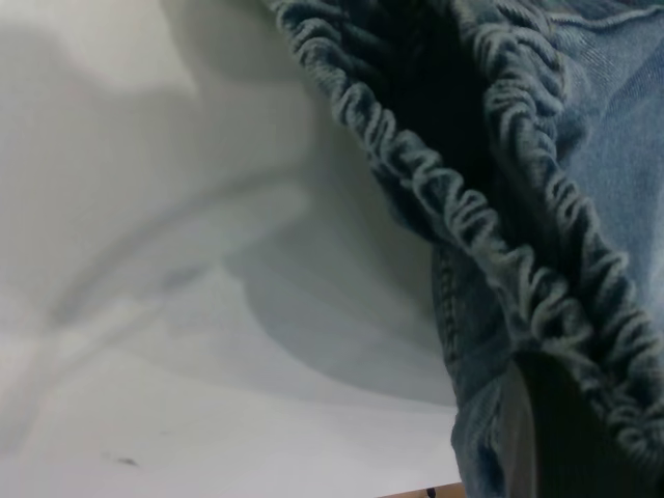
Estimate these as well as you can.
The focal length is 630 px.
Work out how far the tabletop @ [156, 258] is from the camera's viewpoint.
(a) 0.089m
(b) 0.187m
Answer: b
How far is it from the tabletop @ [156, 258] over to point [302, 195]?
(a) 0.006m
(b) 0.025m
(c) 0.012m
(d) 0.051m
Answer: d
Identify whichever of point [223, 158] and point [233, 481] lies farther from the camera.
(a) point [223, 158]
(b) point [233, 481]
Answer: b
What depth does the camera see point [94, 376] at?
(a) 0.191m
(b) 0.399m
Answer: a
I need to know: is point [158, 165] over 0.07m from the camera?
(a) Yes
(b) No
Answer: a
